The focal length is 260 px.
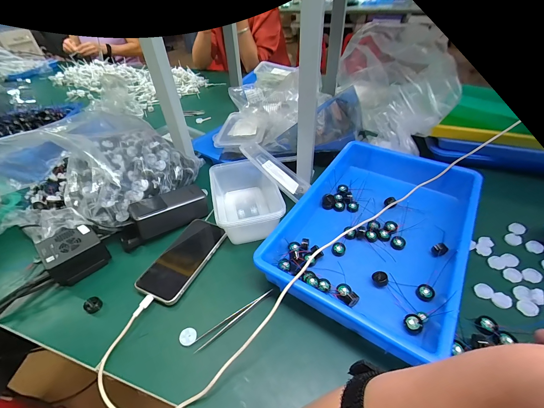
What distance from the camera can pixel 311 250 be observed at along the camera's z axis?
411 mm

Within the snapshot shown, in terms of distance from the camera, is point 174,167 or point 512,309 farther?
point 174,167

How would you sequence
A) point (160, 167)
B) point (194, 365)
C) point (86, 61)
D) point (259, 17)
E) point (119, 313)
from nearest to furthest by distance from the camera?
1. point (194, 365)
2. point (119, 313)
3. point (160, 167)
4. point (259, 17)
5. point (86, 61)

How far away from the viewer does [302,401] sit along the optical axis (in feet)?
0.96

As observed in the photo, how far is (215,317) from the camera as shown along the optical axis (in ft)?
1.22

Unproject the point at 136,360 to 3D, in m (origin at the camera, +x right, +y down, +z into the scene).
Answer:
(-0.172, 0.199, 0.329)

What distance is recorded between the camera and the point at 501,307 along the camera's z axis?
0.36 metres

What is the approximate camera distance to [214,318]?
14.59 inches

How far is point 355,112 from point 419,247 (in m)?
0.31

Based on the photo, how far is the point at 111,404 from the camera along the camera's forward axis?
0.30 metres

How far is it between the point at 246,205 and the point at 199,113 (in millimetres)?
534

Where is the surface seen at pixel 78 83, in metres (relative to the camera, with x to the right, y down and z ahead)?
(-0.912, -0.571, 1.220)

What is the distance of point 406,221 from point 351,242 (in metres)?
0.10

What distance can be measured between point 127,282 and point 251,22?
1.20 metres

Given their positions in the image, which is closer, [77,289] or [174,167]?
[77,289]

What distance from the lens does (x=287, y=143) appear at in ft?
1.95

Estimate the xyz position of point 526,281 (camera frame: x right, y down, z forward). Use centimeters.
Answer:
(37.6, 11.5, 38.2)

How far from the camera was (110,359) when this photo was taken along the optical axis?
32.4 centimetres

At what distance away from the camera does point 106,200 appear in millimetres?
451

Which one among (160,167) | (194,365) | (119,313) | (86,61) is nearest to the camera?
(194,365)

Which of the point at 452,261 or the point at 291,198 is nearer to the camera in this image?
the point at 452,261

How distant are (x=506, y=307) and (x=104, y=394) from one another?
0.53m

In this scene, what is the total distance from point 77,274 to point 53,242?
6.6cm
